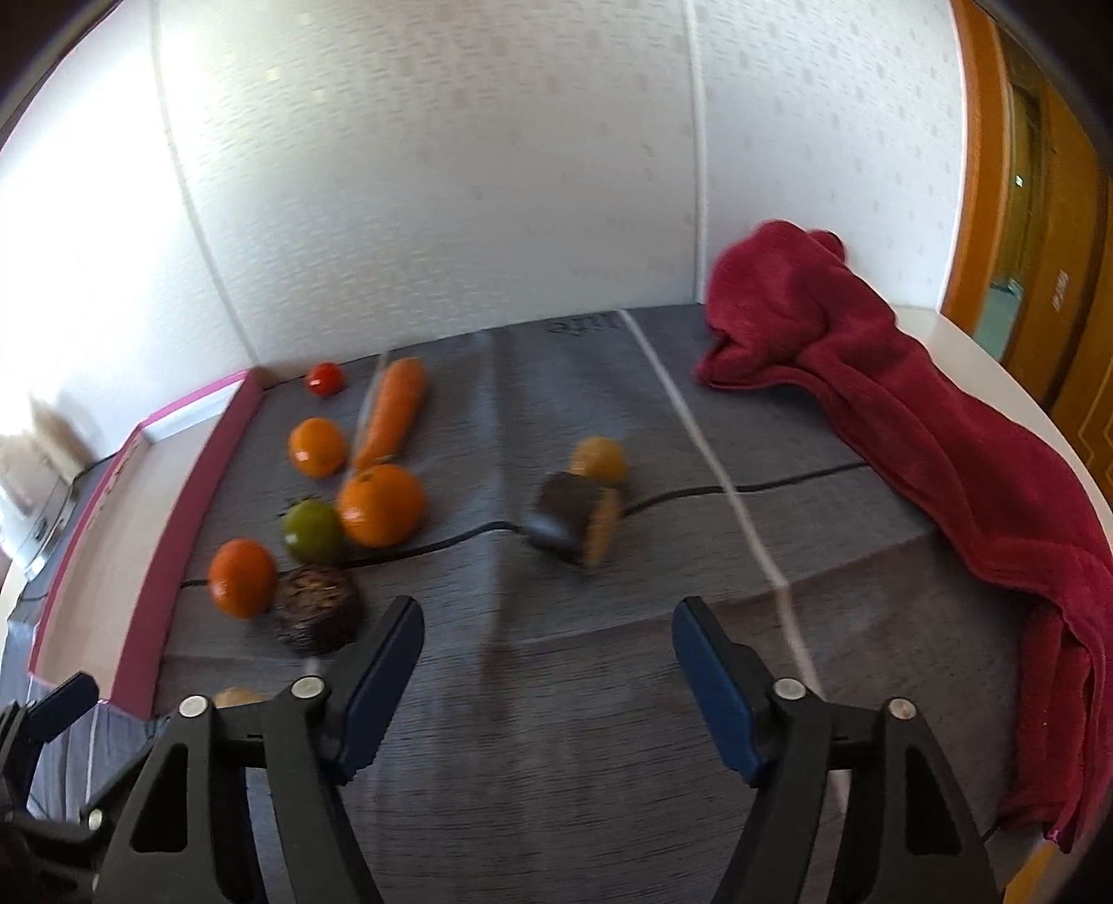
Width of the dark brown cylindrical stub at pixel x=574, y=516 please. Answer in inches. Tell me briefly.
The dark brown cylindrical stub at pixel x=574, y=516: about 1.2 inches.
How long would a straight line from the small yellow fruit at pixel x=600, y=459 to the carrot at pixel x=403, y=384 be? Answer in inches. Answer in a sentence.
It's about 5.4 inches.
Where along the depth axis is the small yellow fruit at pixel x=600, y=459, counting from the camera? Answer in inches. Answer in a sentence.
It's 7.2 inches away.
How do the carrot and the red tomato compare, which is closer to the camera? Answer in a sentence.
I'd say the carrot.
